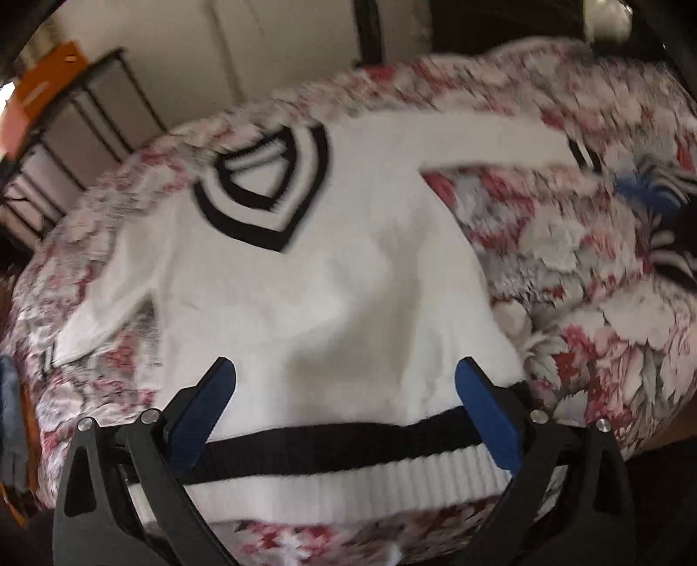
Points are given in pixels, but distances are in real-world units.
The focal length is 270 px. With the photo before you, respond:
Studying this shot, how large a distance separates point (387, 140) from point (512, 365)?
11.86 inches

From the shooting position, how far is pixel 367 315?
0.210 m

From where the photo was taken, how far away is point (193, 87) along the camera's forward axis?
608 millimetres

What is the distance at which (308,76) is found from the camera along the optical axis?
707 millimetres

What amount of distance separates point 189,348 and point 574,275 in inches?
14.38

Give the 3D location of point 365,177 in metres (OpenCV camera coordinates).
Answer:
(0.025, -0.126, 0.292)

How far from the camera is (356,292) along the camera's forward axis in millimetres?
219

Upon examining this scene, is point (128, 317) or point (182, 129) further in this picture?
point (182, 129)

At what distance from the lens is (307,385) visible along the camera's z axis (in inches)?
7.62

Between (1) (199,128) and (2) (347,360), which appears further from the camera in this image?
(1) (199,128)

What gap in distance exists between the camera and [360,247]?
245 millimetres

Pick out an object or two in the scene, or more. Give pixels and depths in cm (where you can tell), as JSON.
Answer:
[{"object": "orange box", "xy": [44, 91]}, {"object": "floral bedspread", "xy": [588, 331]}, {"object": "white sweater", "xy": [313, 279], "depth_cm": 23.7}, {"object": "striped bottom hem", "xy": [349, 469], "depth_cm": 16.0}]

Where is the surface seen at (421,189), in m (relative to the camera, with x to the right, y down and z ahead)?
(0.083, -0.104, 0.264)

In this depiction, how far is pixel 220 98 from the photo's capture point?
68.9cm

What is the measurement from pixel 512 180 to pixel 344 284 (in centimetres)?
22.9

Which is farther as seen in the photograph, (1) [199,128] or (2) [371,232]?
(1) [199,128]

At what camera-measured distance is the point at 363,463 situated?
16.2 centimetres

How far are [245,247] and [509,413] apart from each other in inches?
11.12
